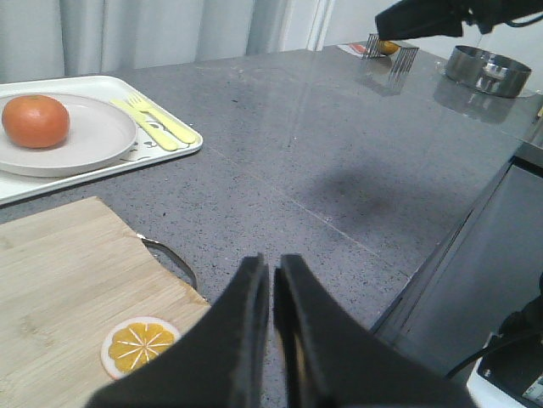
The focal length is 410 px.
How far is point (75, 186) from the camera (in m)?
0.48
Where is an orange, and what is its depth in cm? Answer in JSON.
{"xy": [35, 121], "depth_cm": 47.9}
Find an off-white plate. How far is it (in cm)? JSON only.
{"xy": [97, 136], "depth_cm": 57.1}
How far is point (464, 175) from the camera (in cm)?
73.3
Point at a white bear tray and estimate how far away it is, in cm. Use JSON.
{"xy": [160, 155], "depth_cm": 56.3}
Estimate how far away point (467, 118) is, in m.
1.01
